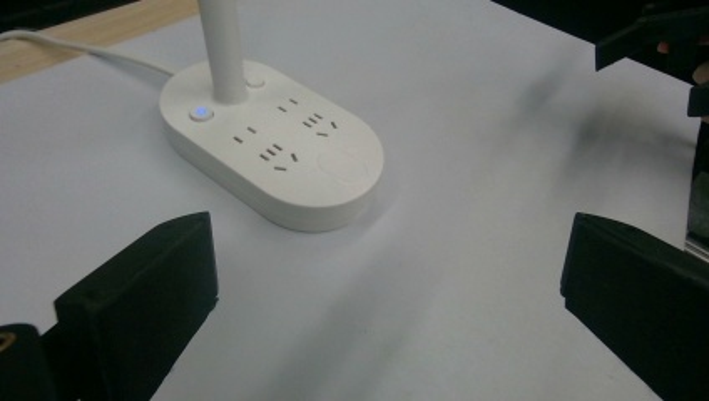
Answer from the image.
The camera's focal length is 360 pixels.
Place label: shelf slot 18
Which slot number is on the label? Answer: Slot 18
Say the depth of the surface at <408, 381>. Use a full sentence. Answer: Seen from the camera, the surface at <408, 381> lies at a depth of 0.198 metres.
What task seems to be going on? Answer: A gripper with open jaws seems to be approaching a white base with sockets, perhaps to press a button or plug something in.
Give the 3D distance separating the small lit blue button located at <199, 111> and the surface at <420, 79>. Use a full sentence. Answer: In the real scene, the small lit blue button located at <199, 111> and the surface at <420, 79> are separated by 0.223 metres, point to point.
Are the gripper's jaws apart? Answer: Yes, they are apart.
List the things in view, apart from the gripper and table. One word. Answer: Lamp
